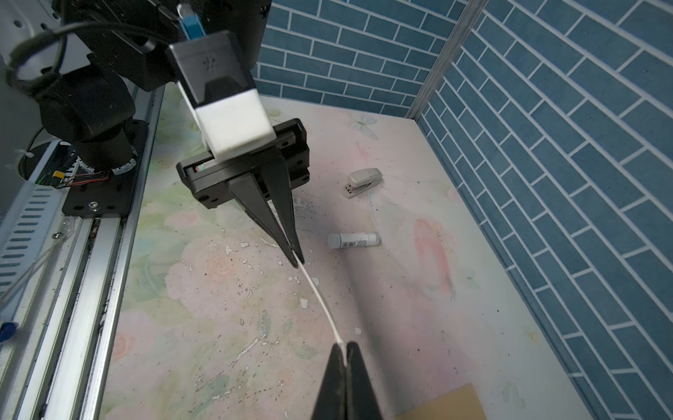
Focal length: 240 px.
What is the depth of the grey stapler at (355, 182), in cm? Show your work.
Real size ~ 9.5 cm
Opposite edges: (342, 189), (380, 171)
Size in the image = sqrt((380 - 342)**2 + (189 - 171)**2) = 42 px
Depth = focal length * real size / size in the image = 240 * 9.5 / 42 = 54.3 cm
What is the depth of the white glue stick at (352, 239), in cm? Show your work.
Real size ~ 10.2 cm
Opposite edges: (327, 241), (379, 238)
Size in the image = sqrt((379 - 327)**2 + (241 - 238)**2) = 52 px
Depth = focal length * real size / size in the image = 240 * 10.2 / 52 = 47.1 cm
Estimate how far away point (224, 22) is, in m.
0.166
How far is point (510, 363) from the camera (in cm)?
43.0
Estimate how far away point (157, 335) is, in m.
0.291
